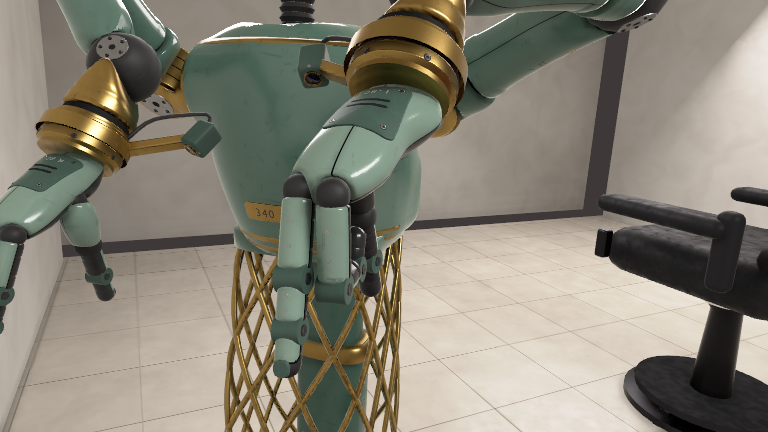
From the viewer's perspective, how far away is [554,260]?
14.257 ft

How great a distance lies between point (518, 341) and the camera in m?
2.82

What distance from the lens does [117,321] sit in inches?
111.04

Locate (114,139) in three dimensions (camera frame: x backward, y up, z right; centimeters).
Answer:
(-38.2, 5.7, -20.2)

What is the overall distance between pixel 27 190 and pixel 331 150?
250 millimetres

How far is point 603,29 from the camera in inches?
17.05

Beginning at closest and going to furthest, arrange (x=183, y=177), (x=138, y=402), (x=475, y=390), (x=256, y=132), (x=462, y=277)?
1. (x=256, y=132)
2. (x=138, y=402)
3. (x=475, y=390)
4. (x=462, y=277)
5. (x=183, y=177)

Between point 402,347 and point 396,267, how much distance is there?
1.95 meters

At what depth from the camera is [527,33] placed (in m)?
0.46

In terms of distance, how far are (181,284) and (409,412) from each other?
196.8 centimetres

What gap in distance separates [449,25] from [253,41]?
0.38 m

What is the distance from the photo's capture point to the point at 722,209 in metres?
4.91

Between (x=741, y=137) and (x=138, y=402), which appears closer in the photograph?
(x=138, y=402)

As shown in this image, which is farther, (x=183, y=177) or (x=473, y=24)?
(x=473, y=24)

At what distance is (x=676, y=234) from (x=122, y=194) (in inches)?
156.74

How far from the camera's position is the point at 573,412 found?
2183 mm

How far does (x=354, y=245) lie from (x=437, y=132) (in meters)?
0.37

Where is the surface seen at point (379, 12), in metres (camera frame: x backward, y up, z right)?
(-4.845, 1.930, -0.043)

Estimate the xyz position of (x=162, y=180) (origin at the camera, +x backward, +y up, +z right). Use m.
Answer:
(-4.329, 0.301, -1.877)

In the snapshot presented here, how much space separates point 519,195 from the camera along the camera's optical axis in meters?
6.11

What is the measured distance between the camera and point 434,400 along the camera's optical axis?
222.1cm

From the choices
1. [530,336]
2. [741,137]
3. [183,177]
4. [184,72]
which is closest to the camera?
[184,72]

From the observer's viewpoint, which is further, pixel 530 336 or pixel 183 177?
pixel 183 177
